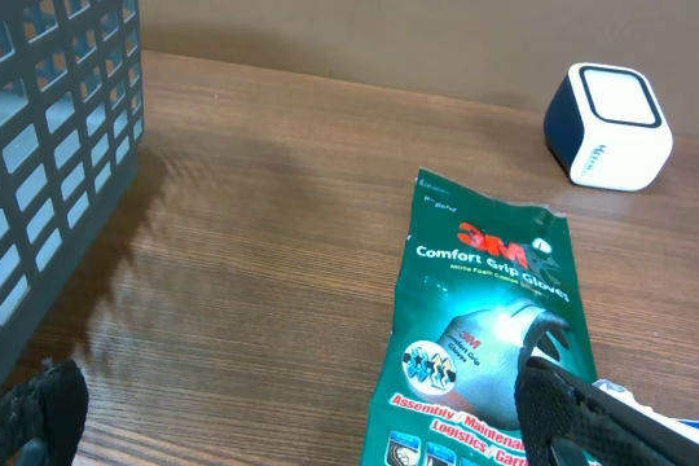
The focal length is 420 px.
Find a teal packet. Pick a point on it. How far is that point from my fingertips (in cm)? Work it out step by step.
Where the fingertips would meet: at (299, 382), depth ≈ 9.5 cm
Teal packet: at (488, 303), depth ≈ 27.7 cm
Forward = object depth − fingertip depth = 27.7 − 9.5 = 18.2 cm
Right of the fingertips ≈ 12.3 cm
Down from the fingertips ≈ 1.2 cm
Straight-line distance = √(forward² + right² + down²) = √(18.2² + 12.3² + 1.2²) = 22.0 cm
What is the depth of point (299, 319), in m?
0.28
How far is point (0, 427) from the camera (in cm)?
6.7
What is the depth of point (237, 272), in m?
0.31
